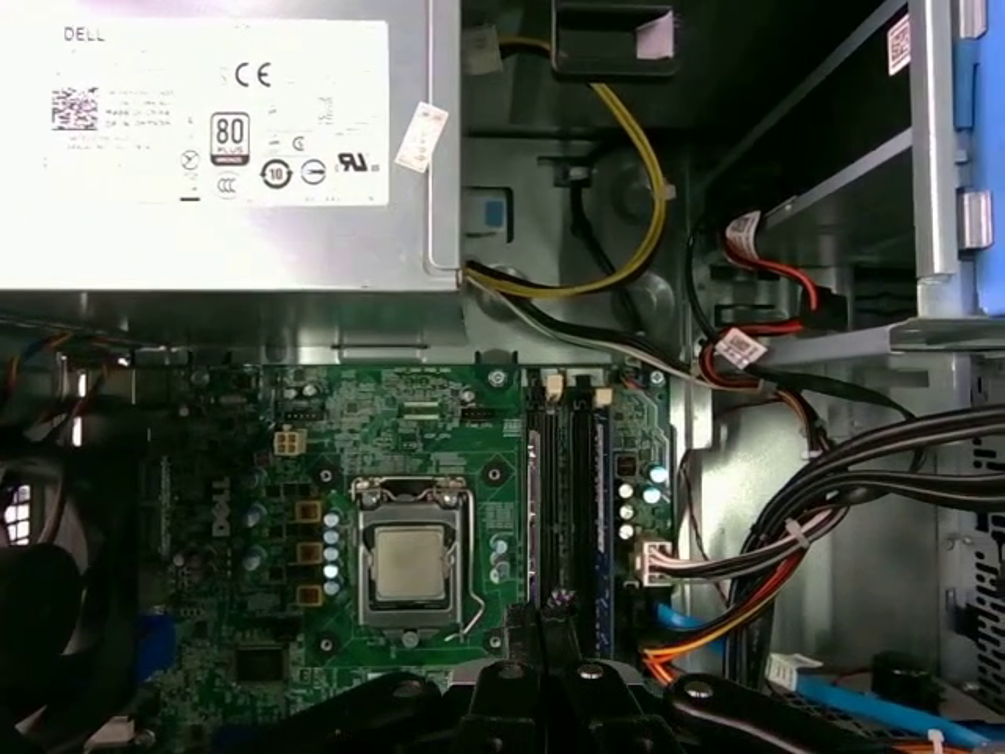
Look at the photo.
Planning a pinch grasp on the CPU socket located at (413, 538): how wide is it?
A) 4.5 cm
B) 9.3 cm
A

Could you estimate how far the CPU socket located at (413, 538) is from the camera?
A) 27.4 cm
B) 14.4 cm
A

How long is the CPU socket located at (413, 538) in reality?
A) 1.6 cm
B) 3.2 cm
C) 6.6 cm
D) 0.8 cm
C

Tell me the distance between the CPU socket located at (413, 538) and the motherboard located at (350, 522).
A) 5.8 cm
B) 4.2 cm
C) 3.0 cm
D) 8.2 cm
C

